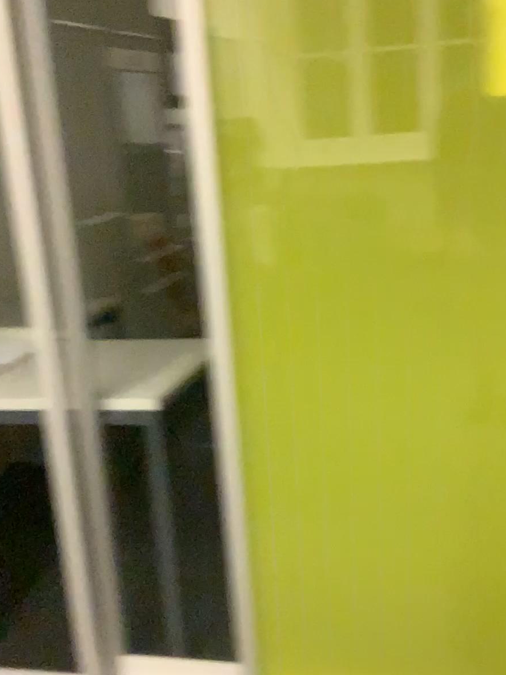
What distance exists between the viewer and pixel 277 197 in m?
1.91

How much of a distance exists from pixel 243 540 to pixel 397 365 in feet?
1.80

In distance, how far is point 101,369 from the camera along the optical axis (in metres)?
2.21

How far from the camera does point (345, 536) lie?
6.74 feet

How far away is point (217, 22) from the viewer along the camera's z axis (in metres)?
1.81

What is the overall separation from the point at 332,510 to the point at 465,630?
40 cm

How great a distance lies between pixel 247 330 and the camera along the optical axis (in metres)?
1.99

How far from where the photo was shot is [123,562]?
2924mm

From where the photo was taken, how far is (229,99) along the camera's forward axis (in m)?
1.85

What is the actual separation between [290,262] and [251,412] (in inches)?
13.5

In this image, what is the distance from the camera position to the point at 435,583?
203 cm

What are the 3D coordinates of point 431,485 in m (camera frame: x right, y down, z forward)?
(0.39, 0.32, 1.97)

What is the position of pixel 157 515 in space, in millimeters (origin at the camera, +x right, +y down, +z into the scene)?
(-314, 583, 3022)

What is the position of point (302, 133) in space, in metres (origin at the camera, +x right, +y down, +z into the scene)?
(0.10, -0.41, 1.86)

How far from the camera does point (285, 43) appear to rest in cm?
182
